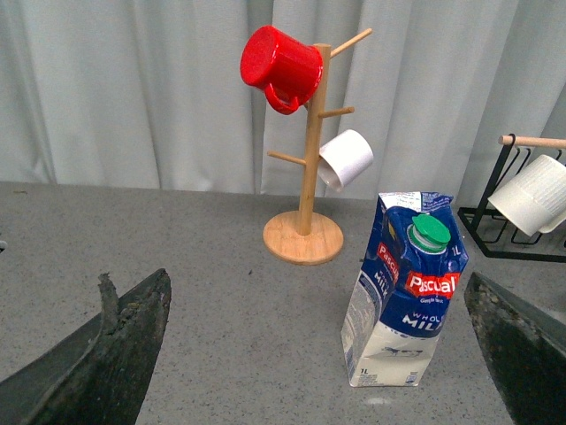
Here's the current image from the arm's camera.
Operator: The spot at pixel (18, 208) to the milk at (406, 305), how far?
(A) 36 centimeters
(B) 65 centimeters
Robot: (B) 65 centimeters
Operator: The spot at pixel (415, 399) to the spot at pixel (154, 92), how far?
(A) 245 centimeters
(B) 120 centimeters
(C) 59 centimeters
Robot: (C) 59 centimeters
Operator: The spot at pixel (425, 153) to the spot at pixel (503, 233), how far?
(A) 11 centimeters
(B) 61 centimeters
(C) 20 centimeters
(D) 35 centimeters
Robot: (C) 20 centimeters
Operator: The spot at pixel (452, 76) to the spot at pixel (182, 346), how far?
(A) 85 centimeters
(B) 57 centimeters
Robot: (B) 57 centimeters
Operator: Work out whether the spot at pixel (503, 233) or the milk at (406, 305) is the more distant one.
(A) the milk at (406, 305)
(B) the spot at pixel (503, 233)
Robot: (B) the spot at pixel (503, 233)
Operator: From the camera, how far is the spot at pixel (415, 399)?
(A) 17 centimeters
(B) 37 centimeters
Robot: (B) 37 centimeters
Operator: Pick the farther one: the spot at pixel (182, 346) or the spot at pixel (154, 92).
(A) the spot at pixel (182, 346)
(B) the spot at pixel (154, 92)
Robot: (B) the spot at pixel (154, 92)
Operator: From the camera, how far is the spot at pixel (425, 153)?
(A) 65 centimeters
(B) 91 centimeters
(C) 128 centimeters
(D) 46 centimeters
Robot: (A) 65 centimeters
